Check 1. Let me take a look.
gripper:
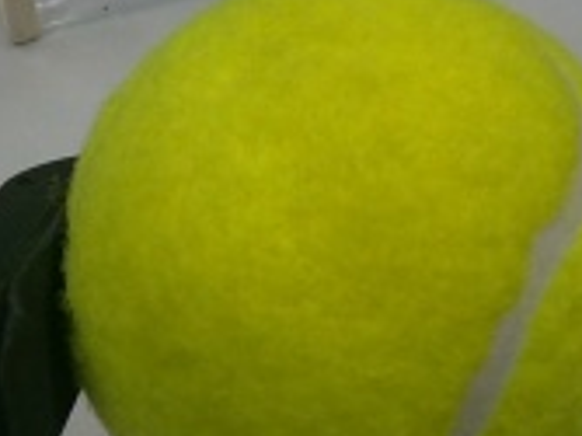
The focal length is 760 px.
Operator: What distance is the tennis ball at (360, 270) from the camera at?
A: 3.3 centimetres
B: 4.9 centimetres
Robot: B: 4.9 centimetres
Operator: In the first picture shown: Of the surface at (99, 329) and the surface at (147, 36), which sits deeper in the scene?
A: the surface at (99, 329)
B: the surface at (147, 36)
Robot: B: the surface at (147, 36)
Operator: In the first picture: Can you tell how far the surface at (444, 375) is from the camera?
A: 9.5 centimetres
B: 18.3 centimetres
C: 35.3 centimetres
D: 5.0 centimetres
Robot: D: 5.0 centimetres
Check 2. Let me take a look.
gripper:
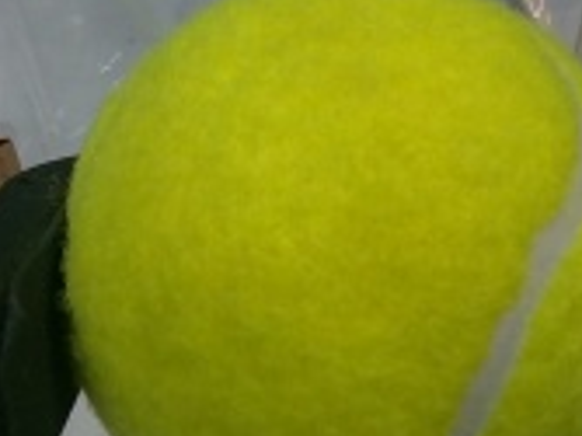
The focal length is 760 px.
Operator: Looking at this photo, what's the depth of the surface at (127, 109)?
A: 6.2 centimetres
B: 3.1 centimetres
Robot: A: 6.2 centimetres
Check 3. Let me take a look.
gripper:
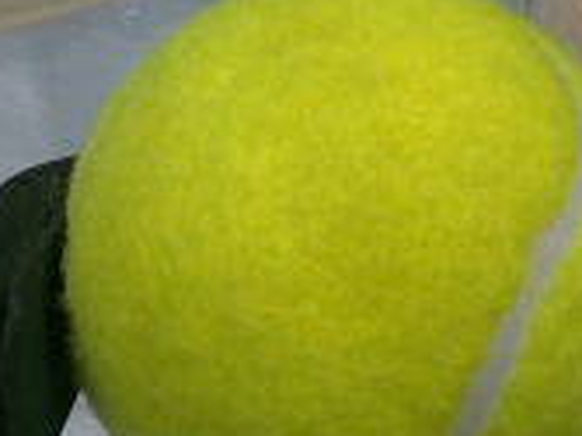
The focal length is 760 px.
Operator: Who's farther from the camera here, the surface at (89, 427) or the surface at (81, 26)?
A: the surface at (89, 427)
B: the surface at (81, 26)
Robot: B: the surface at (81, 26)
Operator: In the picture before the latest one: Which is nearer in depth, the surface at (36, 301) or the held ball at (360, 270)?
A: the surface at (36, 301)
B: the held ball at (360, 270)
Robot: B: the held ball at (360, 270)
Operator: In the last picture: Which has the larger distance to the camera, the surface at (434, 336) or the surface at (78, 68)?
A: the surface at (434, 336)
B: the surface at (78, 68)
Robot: B: the surface at (78, 68)
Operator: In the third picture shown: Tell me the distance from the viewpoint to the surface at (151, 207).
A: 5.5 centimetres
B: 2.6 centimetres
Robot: A: 5.5 centimetres
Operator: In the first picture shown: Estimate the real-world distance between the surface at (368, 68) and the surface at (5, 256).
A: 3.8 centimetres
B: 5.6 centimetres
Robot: A: 3.8 centimetres
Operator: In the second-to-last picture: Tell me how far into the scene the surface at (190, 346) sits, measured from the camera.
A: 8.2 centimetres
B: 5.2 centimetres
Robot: B: 5.2 centimetres
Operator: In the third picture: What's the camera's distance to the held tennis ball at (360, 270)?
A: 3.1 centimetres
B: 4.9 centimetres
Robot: B: 4.9 centimetres
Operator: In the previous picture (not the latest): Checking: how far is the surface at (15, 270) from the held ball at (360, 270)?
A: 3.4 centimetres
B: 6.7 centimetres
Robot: A: 3.4 centimetres
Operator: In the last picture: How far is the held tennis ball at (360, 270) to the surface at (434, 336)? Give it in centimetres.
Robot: 0.6 centimetres
